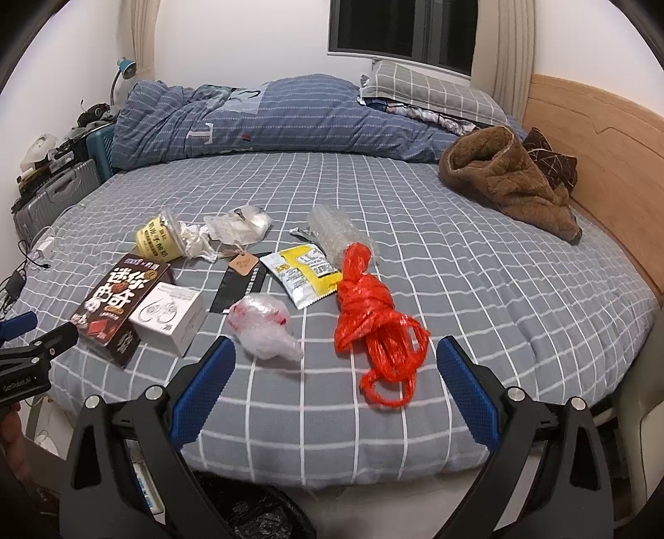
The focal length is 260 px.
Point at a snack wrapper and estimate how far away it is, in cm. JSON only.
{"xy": [303, 271], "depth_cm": 33.4}
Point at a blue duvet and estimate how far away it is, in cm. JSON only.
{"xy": [257, 120], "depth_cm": 78.0}
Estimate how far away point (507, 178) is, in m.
0.549
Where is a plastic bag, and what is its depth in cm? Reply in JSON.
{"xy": [376, 319], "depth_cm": 24.2}
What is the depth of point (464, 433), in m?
0.198
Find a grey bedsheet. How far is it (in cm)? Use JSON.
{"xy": [477, 265], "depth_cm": 39.0}
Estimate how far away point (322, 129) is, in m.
0.813
